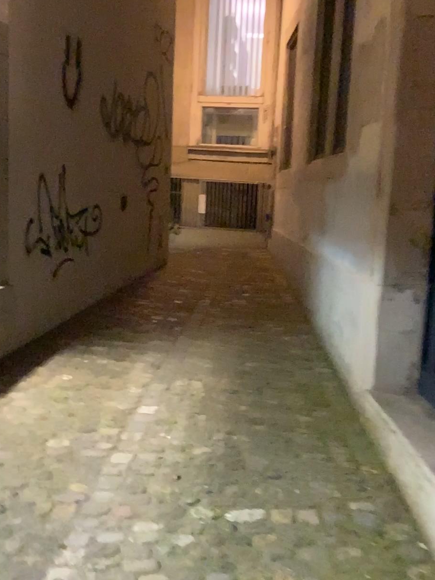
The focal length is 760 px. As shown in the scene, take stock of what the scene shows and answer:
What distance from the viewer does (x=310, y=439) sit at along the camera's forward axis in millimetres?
3188

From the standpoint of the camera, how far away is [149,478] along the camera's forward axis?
2777 millimetres

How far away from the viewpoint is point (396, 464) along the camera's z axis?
9.25ft

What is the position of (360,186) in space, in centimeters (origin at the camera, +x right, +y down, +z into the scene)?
(77, -56, 405)

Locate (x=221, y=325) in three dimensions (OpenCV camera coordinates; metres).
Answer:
(0.03, 0.23, 5.00)

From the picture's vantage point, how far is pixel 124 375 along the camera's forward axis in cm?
392

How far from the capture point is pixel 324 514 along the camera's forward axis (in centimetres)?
253

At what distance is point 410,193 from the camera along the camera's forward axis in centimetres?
313

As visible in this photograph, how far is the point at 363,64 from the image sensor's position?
14.8 feet

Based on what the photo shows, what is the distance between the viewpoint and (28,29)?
401cm

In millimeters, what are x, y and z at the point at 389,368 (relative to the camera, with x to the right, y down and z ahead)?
(749, 342, 3257)

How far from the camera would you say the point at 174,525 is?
8.03 ft

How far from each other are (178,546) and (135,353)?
2049mm

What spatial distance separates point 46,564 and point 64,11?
334 cm
